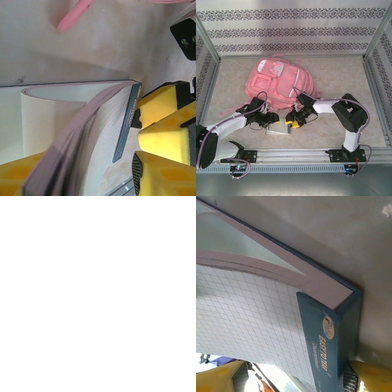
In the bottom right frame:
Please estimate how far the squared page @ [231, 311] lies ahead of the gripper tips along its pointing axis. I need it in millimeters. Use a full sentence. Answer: The remaining forward travel before the fingers are even with the squared page @ [231, 311] is 22mm.
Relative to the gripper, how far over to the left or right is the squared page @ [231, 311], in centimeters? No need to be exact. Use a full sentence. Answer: The sideways correction needed to align the end effector with the squared page @ [231, 311] is 3cm to the left.
